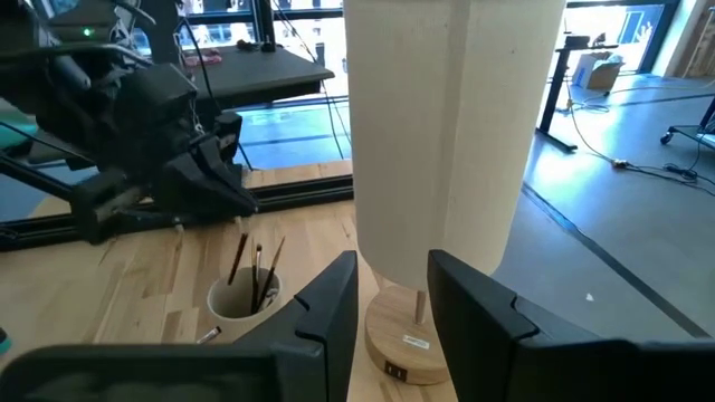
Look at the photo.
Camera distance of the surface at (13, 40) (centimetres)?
24.1 centimetres.
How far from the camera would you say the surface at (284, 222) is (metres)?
0.704 metres.
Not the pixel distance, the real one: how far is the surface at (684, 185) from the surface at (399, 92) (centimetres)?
303.0 centimetres.
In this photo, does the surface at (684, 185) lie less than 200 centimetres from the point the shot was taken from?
No.
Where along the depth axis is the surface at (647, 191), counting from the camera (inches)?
92.7 inches.
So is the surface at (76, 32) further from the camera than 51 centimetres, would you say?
No.
